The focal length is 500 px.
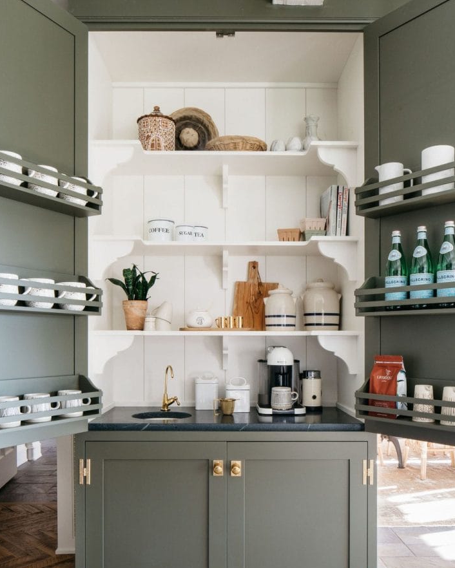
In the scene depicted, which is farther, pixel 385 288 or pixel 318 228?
pixel 318 228

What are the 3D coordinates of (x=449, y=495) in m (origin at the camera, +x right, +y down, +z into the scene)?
(1.75, 1.67, 3.91)

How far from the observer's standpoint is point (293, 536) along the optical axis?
6.77ft

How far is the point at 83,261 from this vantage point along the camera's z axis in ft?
6.91

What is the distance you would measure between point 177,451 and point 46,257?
3.12 feet

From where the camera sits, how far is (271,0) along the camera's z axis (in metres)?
2.25

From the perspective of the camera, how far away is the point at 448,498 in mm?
3853

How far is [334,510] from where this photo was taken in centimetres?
207

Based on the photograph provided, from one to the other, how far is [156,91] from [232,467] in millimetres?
2029

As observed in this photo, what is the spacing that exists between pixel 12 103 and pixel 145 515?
1696 mm

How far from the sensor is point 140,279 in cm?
258

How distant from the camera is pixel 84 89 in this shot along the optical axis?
2.18m

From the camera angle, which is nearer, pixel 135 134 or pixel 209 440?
pixel 209 440

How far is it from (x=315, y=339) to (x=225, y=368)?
512mm

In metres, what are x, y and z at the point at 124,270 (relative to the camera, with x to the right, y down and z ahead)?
(-0.51, -0.06, 2.50)

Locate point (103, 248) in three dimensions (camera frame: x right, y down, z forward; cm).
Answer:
(-58, -16, 237)

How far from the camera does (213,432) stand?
210cm

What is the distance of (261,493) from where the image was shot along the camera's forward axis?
208 centimetres

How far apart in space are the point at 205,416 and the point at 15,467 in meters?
2.99

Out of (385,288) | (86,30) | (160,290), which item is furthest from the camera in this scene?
(160,290)

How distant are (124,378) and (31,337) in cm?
92

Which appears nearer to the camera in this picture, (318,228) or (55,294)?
(55,294)

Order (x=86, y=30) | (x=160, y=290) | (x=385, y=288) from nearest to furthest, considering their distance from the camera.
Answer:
(x=385, y=288) → (x=86, y=30) → (x=160, y=290)
